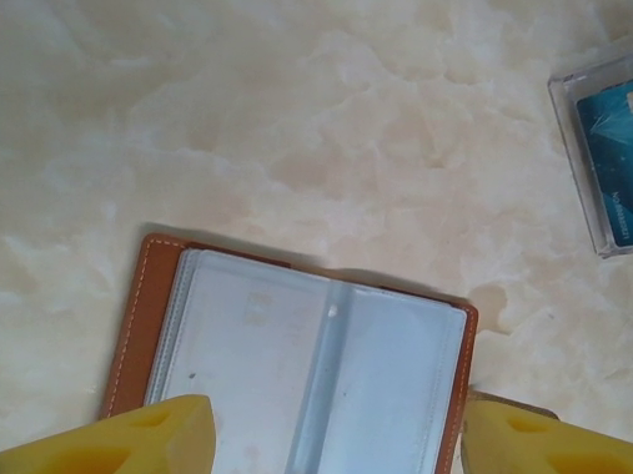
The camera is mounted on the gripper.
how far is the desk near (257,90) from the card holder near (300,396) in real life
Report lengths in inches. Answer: 5.0
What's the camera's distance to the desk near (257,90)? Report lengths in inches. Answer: 8.0
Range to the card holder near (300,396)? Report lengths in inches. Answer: 7.9
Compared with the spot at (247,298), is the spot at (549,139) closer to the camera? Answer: No
